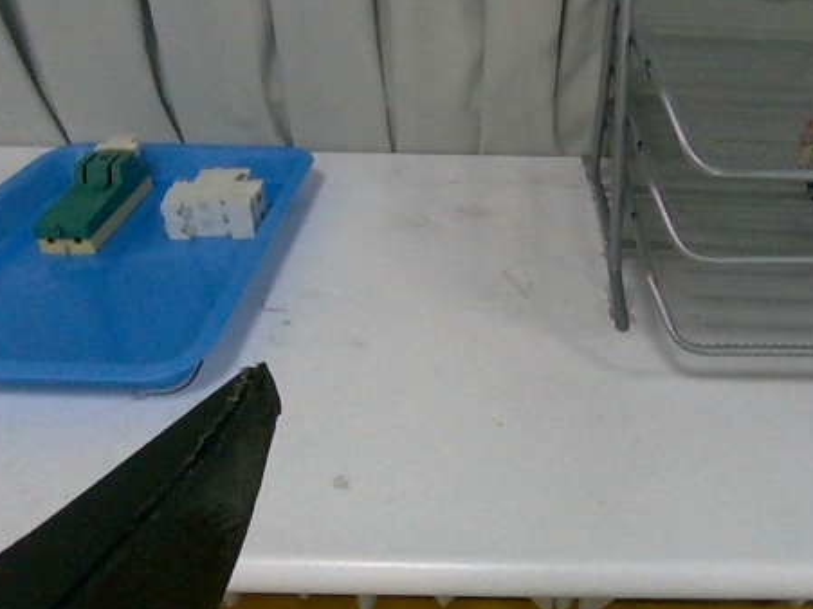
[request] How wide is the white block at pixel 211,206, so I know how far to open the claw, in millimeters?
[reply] That'd be about 85 millimeters.
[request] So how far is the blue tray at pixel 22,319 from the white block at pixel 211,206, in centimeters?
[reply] approx 16.0 centimeters
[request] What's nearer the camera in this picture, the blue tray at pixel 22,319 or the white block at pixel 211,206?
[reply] The blue tray, it seems.
